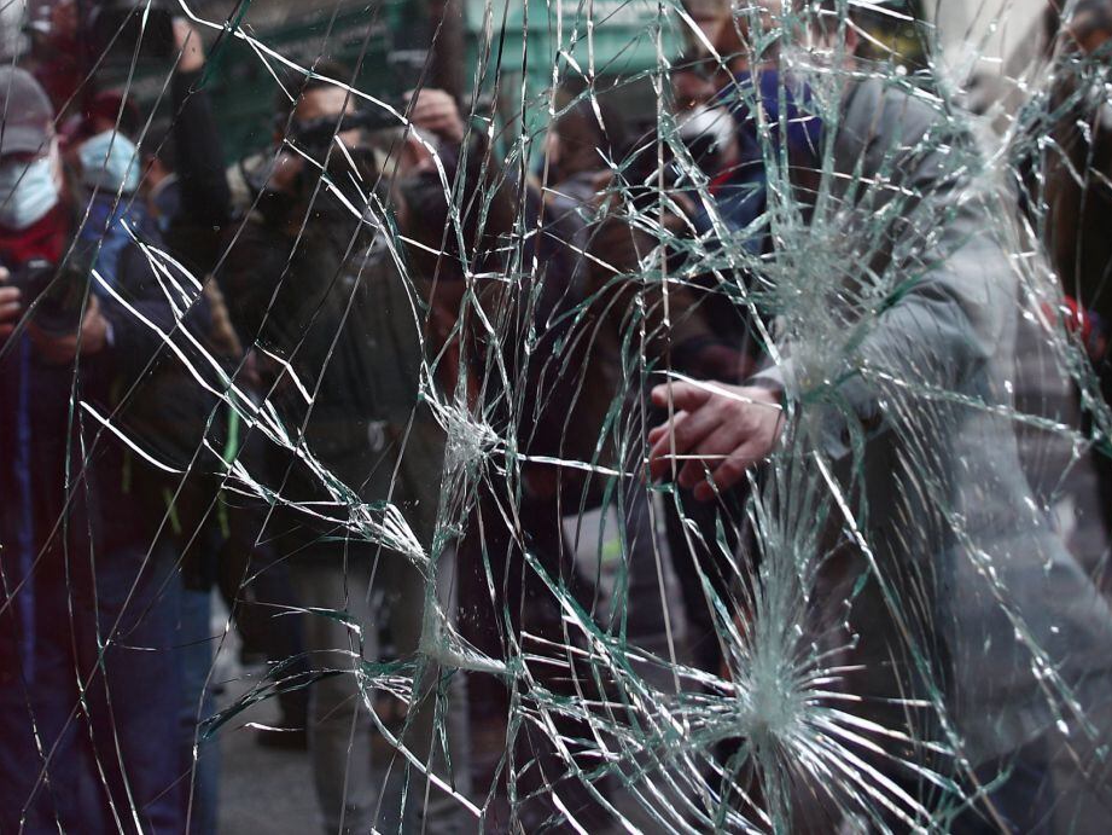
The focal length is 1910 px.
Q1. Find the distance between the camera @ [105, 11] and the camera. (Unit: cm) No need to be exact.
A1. approx. 358 centimetres

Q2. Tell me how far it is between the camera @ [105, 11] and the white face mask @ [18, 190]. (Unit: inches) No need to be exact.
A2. approx. 15 inches

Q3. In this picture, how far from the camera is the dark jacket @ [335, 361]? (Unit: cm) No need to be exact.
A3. approx. 340 centimetres

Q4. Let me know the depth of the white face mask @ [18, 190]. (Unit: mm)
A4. approx. 3648 millimetres

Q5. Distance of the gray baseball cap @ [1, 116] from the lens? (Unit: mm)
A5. approx. 3657 millimetres

